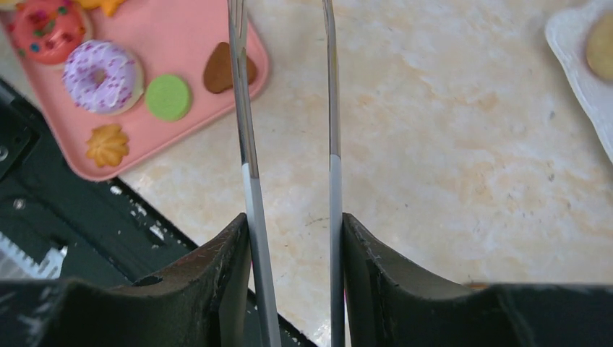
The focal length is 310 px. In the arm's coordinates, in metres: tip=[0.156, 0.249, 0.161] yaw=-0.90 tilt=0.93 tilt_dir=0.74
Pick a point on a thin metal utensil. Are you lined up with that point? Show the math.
Thin metal utensil: at (258, 233)
Spot straight below the gripper: (314, 206)
Gap right in the image ≈ -0.015 m
Gap up in the image ≈ -0.004 m
Image right, in the arm's axes = (cos(yaw), sin(yaw)) = (cos(-0.90), sin(-0.90)) = (0.622, -0.783)
Image up, in the arm's axes = (-sin(yaw), cos(yaw)) = (0.783, 0.622)
Move = gap right * image right + gap up * image up = -0.015 * (0.622, -0.783) + (-0.004) * (0.783, 0.622) = (-0.012, 0.009) m
Goal = tip + move = (0.156, 0.249) + (-0.012, 0.009) = (0.144, 0.258) m
Length of the move = sqrt((-0.012)^2 + 0.009^2) = 0.015 m
Lined up (within 0.02 m)? 0.015 < 0.02, so yes
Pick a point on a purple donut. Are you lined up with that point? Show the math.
Purple donut: at (103, 71)
Spot straight below the gripper: (314, 206)
Gap right in the image ≈ -0.192 m
Gap up in the image ≈ 0.122 m
Image right, in the arm's axes = (cos(yaw), sin(yaw)) = (cos(-0.90), sin(-0.90)) = (0.622, -0.783)
Image up, in the arm's axes = (-sin(yaw), cos(yaw)) = (0.783, 0.622)
Move = gap right * image right + gap up * image up = -0.192 * (0.622, -0.783) + 0.122 * (0.783, 0.622) = (-0.024, 0.226) m
Goal = tip + move = (0.156, 0.249) + (-0.024, 0.226) = (0.132, 0.475) m
Length of the move = sqrt((-0.024)^2 + 0.226^2) = 0.227 m
Lined up (within 0.02 m)? 0.227 >= 0.02, so no
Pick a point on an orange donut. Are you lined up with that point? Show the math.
Orange donut: at (50, 29)
Spot straight below the gripper: (314, 206)
Gap right in the image ≈ -0.243 m
Gap up in the image ≈ 0.161 m
Image right, in the arm's axes = (cos(yaw), sin(yaw)) = (cos(-0.90), sin(-0.90)) = (0.622, -0.783)
Image up, in the arm's axes = (-sin(yaw), cos(yaw)) = (0.783, 0.622)
Move = gap right * image right + gap up * image up = -0.243 * (0.622, -0.783) + 0.161 * (0.783, 0.622) = (-0.025, 0.290) m
Goal = tip + move = (0.156, 0.249) + (-0.025, 0.290) = (0.131, 0.539) m
Length of the move = sqrt((-0.025)^2 + 0.290^2) = 0.291 m
Lined up (within 0.02 m)? 0.291 >= 0.02, so no
